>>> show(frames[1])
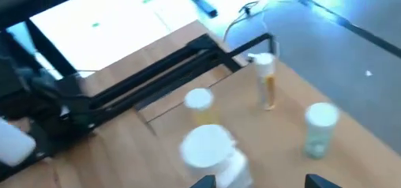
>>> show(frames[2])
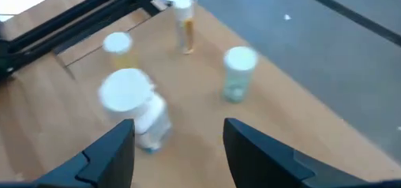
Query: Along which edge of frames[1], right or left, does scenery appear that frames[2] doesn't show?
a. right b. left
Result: b. left
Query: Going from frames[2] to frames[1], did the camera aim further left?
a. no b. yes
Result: b. yes
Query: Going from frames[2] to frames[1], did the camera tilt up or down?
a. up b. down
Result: a. up
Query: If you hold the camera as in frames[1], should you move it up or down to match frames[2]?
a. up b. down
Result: b. down
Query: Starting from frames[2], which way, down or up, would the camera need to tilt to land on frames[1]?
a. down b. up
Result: b. up
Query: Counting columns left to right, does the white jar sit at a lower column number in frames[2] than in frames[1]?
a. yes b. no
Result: a. yes
